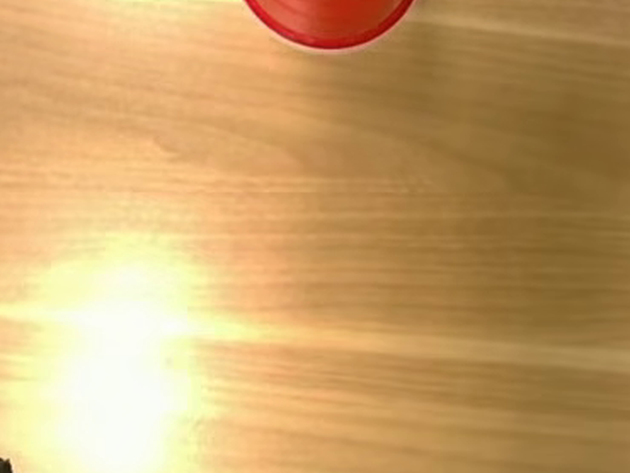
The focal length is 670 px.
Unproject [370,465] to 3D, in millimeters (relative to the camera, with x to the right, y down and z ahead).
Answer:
(29, 119, 339)

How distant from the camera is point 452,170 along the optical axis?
33.5 cm

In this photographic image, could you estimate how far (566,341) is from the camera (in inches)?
13.45

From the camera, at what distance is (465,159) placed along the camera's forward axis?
335 millimetres

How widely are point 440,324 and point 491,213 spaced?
0.06 metres

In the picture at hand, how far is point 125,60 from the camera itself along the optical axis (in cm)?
32.4

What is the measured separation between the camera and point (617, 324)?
1.124 ft

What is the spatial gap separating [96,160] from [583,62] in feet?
0.81

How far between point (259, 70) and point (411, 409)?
18.6 cm

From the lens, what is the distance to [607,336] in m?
0.34

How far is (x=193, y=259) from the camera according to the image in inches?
13.00

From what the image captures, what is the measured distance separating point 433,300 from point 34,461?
21.7cm

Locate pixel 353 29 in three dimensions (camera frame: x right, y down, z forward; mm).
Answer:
(18, -96, 313)

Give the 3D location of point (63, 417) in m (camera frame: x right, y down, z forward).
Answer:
(-0.125, 0.091, 0.330)

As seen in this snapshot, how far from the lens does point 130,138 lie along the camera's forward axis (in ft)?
1.07

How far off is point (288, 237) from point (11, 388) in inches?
6.17

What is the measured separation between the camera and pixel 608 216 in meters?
0.34

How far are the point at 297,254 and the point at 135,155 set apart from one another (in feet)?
0.30
